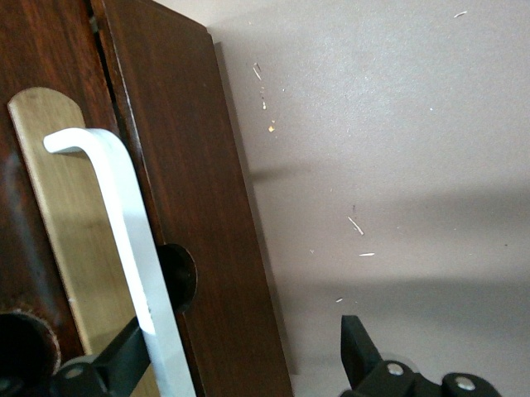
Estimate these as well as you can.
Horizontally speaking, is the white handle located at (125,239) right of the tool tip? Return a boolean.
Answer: false
